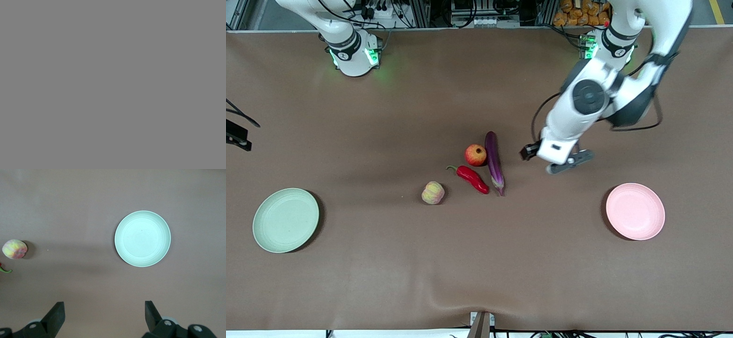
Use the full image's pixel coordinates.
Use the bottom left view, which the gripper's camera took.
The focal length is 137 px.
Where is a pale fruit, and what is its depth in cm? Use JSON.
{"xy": [14, 249], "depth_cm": 51.0}
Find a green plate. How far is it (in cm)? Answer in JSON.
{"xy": [142, 238], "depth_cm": 56.2}
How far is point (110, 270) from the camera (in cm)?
58.5
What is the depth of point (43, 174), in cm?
53.3
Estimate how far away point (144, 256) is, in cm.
57.1
